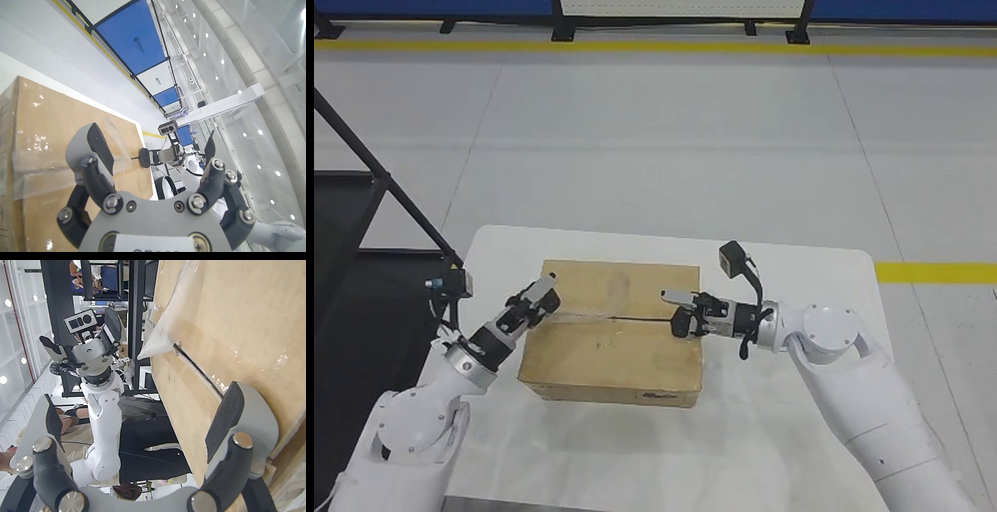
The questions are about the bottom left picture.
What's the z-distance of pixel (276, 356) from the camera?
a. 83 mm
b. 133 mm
a
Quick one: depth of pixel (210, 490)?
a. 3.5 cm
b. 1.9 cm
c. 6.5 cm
c
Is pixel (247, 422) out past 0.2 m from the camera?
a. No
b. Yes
a
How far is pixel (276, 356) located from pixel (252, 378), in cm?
1.9 cm
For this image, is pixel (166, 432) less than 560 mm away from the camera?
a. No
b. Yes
a
